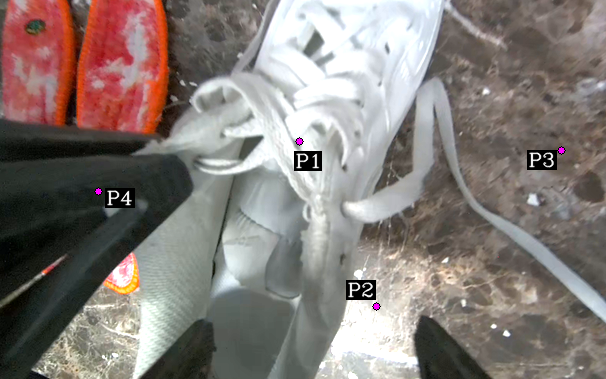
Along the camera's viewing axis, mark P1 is 8.1 cm out.
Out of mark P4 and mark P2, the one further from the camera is mark P2.
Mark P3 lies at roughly 15.1 cm from the camera.
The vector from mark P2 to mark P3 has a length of 14.5 cm.
